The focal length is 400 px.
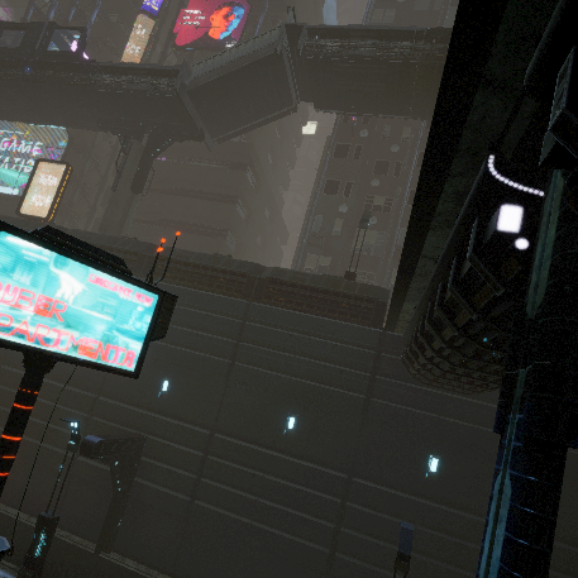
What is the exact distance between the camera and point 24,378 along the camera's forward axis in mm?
5675

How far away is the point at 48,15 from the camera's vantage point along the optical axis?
41349 millimetres

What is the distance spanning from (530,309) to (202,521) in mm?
15947

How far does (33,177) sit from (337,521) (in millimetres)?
26008

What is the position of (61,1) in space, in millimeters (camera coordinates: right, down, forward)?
(-24422, -30329, 45281)

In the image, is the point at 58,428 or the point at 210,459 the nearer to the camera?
the point at 210,459

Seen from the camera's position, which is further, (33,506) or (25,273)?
(33,506)

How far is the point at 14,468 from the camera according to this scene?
17949 mm

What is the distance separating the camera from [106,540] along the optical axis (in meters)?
15.7

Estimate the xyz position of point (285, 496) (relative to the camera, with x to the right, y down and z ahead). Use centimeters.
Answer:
(-17, 831, 1542)

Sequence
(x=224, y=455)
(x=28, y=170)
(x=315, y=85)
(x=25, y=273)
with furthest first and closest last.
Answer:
(x=28, y=170) > (x=315, y=85) > (x=224, y=455) > (x=25, y=273)

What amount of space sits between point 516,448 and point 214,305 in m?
15.9

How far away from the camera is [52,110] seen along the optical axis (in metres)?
29.3

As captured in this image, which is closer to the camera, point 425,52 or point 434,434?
point 434,434

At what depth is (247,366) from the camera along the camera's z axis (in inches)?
684

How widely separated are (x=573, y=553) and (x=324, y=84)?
25.0 meters

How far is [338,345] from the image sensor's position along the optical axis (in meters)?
17.0

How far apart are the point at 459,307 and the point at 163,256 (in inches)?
632

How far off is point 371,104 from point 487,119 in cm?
2216

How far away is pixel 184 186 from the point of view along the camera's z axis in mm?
35419

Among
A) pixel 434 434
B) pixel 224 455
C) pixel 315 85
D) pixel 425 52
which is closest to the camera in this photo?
pixel 434 434

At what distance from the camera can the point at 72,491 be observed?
17130 millimetres

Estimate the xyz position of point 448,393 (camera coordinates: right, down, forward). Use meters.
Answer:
(6.15, 4.14, 15.69)
